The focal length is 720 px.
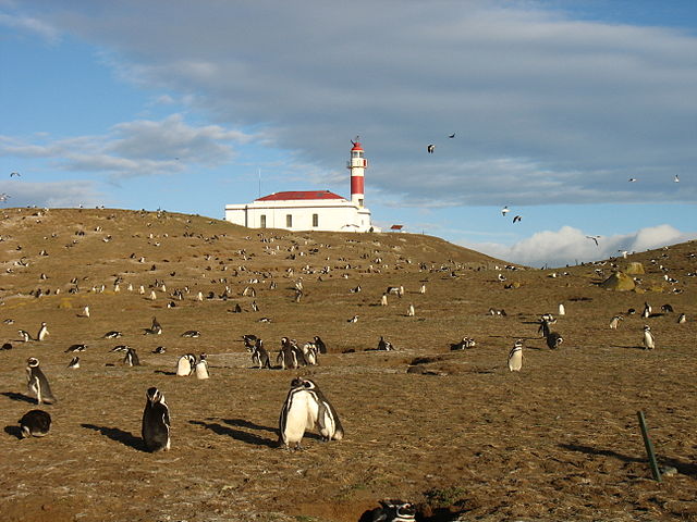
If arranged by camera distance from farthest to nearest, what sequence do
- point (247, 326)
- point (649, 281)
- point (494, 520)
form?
point (649, 281) > point (247, 326) > point (494, 520)

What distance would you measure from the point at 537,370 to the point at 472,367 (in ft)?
7.18

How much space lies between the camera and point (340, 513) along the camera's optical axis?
9.41 meters

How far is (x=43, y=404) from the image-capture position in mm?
16734

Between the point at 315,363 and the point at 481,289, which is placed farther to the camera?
the point at 481,289

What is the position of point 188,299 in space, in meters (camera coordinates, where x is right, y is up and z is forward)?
(-11.58, -2.81, 51.94)

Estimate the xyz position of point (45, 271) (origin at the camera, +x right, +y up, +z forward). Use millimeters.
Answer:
(-27296, -931, 64375)

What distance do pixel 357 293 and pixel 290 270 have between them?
62.9 feet

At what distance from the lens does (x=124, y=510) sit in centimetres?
905

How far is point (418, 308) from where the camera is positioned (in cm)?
4428

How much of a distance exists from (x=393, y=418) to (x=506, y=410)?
8.18 ft

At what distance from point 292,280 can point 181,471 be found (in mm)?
52101

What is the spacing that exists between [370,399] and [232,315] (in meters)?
26.9

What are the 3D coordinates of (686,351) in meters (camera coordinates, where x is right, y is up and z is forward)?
(11.81, -3.18, 24.98)

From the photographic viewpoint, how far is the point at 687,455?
10984 millimetres

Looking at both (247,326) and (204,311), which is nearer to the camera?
(247,326)

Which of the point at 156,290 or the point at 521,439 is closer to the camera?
the point at 521,439

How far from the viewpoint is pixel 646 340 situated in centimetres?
2616

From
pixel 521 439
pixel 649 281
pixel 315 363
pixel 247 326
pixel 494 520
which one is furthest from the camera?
pixel 649 281

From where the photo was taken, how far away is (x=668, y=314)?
37750 millimetres

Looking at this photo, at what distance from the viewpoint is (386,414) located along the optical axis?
15312mm

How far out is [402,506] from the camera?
8516 millimetres

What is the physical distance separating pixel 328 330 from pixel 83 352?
11847 mm
